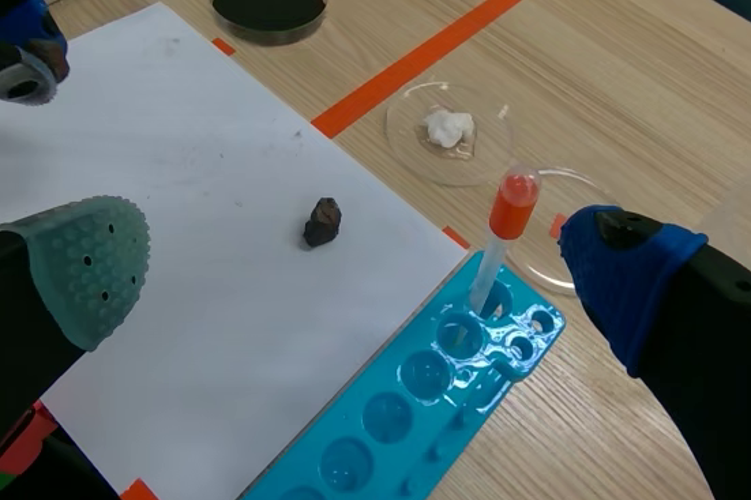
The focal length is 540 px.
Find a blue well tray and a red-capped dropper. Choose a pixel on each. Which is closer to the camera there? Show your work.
Blue well tray: pixel (371, 457), depth ≈ 24.8 cm
Red-capped dropper: pixel (504, 233), depth ≈ 21.6 cm
Comparison: 21.6 < 24.8
Closer to the camera: red-capped dropper
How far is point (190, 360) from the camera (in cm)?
27.3
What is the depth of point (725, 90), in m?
0.442
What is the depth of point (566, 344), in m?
0.307
